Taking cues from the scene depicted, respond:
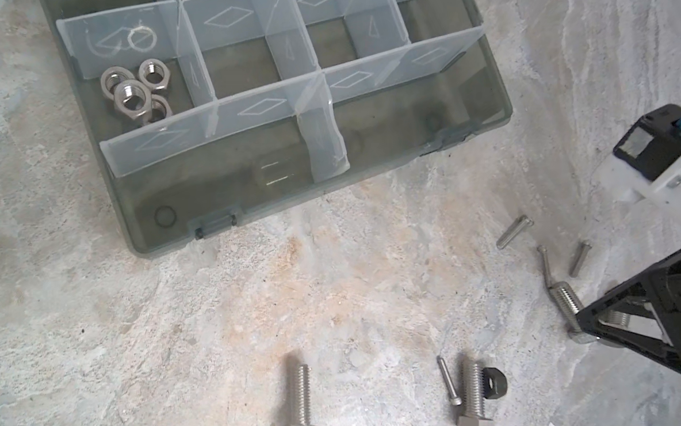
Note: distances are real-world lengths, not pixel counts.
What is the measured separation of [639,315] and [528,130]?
17.5cm

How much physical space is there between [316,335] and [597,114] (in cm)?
36.3

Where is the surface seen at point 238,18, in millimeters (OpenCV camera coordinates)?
(-75, -128, 287)

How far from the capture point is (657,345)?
0.306 metres

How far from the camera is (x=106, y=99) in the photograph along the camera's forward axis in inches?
10.10

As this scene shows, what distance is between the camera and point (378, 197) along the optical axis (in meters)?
0.337

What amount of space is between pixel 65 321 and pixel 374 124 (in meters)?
0.275

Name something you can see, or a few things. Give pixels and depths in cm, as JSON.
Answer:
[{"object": "hex screw", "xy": [299, 404], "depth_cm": 25.9}]

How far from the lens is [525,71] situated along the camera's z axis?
1.425 feet

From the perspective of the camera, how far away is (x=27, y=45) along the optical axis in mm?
247

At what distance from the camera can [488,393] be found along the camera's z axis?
32.4 cm

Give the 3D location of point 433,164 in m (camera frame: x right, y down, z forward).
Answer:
(0.076, -0.036, 0.367)

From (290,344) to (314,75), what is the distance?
175 millimetres

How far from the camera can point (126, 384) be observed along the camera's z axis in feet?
0.737

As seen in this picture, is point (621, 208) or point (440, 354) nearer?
point (440, 354)

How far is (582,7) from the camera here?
0.484 metres

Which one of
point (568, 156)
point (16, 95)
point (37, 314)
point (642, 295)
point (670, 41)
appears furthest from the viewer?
point (670, 41)

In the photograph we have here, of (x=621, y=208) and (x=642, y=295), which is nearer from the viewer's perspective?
(x=642, y=295)
